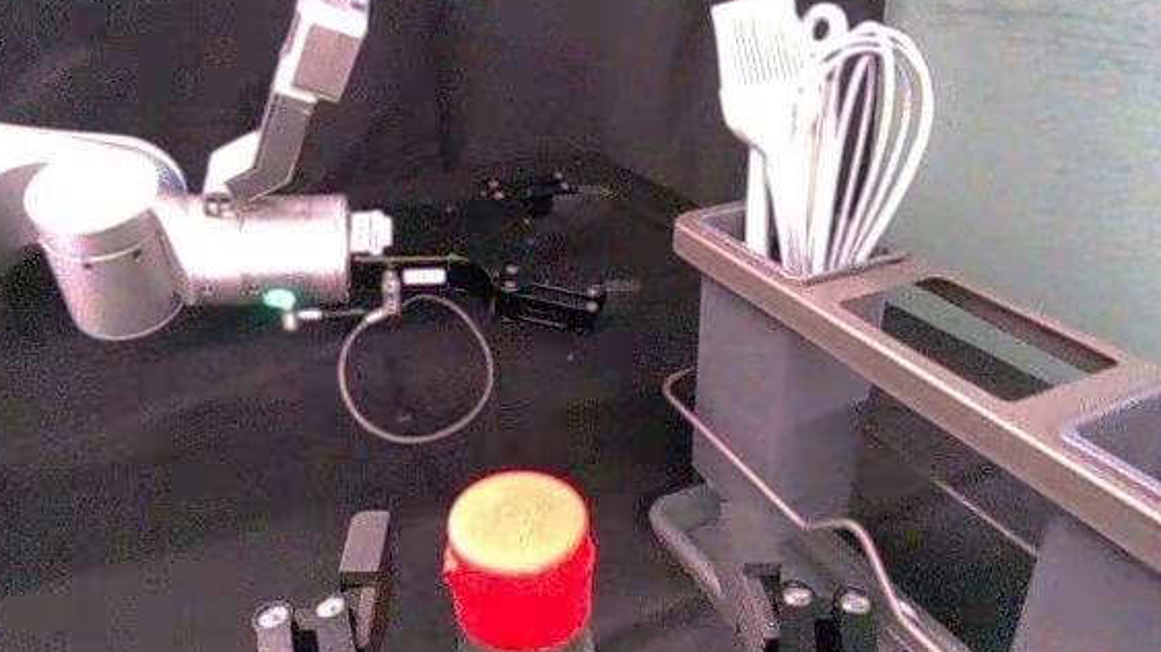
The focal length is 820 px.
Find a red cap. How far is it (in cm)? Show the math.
Position in the image: (522, 553)
Edges: (519, 471), (519, 650)
Span in pixels = 650 - 471 = 179 px
Physical span ≈ 3.4 cm
Depth = focal length * physical span / span in pixels = 820 * 3.4 / 179 = 15.6 cm
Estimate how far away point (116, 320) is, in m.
0.404
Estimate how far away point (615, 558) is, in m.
0.379
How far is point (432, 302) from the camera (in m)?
0.608
